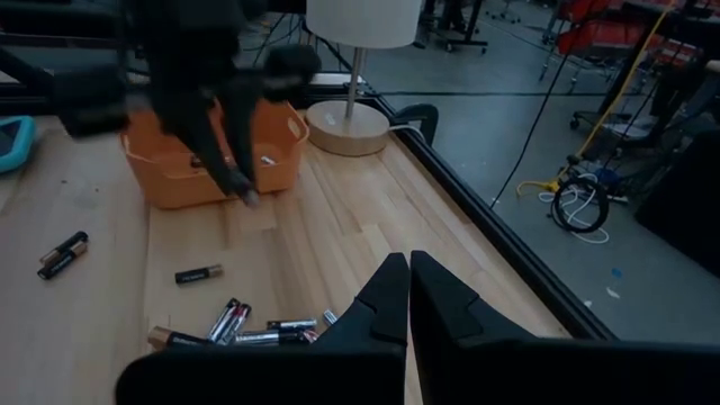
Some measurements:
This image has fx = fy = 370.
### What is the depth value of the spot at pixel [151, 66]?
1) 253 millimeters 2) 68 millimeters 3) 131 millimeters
1

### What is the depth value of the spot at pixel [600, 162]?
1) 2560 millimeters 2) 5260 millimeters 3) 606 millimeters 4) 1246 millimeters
1

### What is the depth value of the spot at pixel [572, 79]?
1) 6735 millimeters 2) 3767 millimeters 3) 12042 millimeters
2

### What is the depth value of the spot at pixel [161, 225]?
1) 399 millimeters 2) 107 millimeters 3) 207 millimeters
1

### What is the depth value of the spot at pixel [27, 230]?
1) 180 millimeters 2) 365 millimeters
2

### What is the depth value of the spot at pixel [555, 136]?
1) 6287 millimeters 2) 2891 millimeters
2

